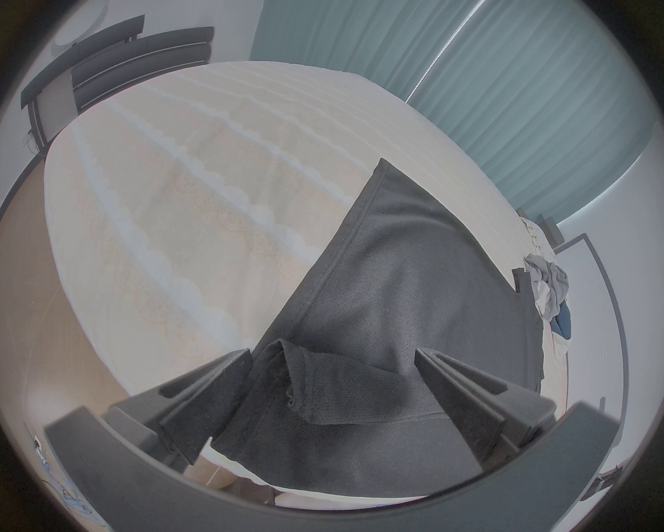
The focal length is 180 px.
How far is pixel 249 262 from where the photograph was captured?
0.368 feet

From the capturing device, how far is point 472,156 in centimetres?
104.2

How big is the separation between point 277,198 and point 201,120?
0.160 meters

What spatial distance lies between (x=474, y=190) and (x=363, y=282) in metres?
0.578

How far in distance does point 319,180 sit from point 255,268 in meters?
0.112

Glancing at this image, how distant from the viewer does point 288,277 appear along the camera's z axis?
119 mm

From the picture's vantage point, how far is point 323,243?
14.1 centimetres

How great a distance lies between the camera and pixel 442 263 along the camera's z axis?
7.20 inches

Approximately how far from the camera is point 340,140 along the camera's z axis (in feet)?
0.743

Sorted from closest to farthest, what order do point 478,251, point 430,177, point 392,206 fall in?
1. point 392,206
2. point 478,251
3. point 430,177

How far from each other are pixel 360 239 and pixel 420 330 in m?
0.092

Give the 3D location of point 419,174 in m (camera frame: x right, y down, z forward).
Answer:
(0.159, -0.164, 0.281)

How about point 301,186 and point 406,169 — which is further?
point 406,169

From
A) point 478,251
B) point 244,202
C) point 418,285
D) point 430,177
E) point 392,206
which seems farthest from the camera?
point 430,177

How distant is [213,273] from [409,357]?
14.8 centimetres

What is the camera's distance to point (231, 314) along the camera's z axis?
95 millimetres

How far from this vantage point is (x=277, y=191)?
0.476 feet

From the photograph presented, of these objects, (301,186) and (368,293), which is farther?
(301,186)

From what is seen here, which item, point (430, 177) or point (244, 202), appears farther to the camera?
point (430, 177)

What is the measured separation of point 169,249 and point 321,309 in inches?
4.28

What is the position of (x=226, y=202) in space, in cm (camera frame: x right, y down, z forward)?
(-8.1, -5.0, 12.3)

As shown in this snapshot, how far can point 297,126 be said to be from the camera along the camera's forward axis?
20.4 cm

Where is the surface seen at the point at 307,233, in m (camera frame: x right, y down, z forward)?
(-0.018, -0.026, 0.139)
